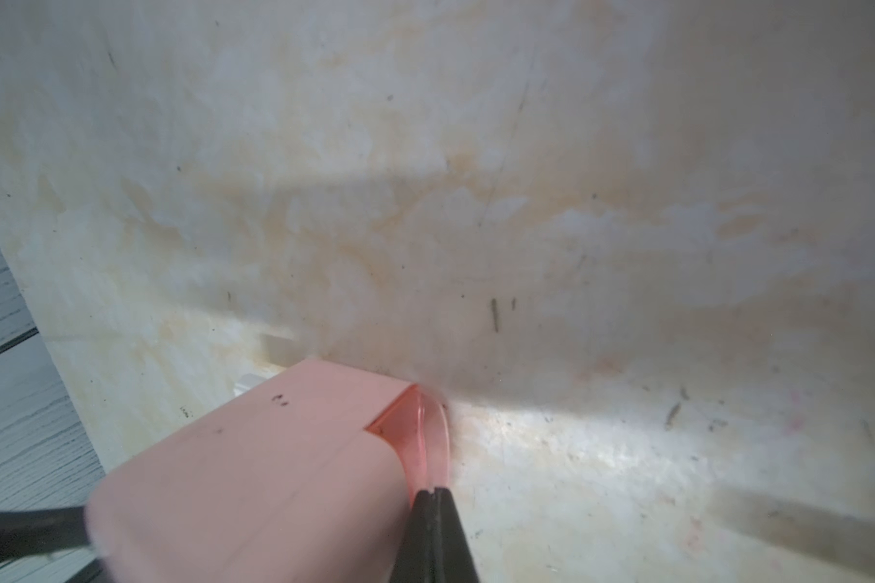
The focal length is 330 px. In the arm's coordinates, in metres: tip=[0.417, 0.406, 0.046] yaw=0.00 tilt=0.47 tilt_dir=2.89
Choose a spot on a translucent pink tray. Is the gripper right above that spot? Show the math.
Translucent pink tray: at (418, 439)
Going straight down, the gripper lands at: (468, 435)
Offset right in the image ≈ -0.017 m
Offset up in the image ≈ -0.004 m
Image right, in the arm's axes = (cos(yaw), sin(yaw)) = (cos(0.00), sin(0.00)) = (1.000, 0.000)
Image up, in the arm's axes = (-sin(yaw), cos(yaw)) = (0.000, 1.000)
Move = offset right × image right + offset up × image up = -0.017 × (1.000, 0.000) + (-0.004) × (0.000, 1.000) = (-0.017, -0.004) m
Goal = tip + move = (0.417, 0.406) + (-0.017, -0.004) = (0.400, 0.402) m
Length of the move = √((-0.017)² + (-0.004)²) = 0.017 m
Lined up (within 0.02 m)? 0.017 < 0.02, so yes
